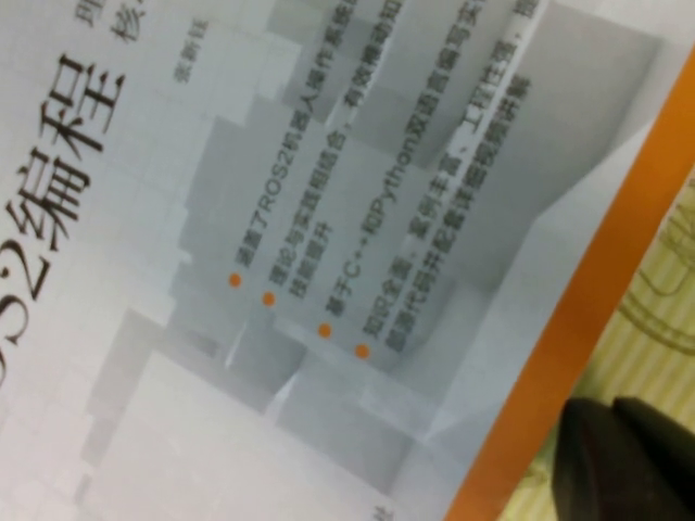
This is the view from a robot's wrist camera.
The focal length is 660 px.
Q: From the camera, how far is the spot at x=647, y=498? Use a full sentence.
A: Along the camera's viewing axis, the spot at x=647, y=498 is 8.4 cm out.
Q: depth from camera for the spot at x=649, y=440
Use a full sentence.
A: The distance from the camera to the spot at x=649, y=440 is 10.0 cm.
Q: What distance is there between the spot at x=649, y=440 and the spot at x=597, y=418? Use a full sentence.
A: Measured point to point, the spot at x=649, y=440 and the spot at x=597, y=418 are 0.9 cm apart.
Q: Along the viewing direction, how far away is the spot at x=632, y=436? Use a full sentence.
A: The distance between the lens and the spot at x=632, y=436 is 10.1 cm.
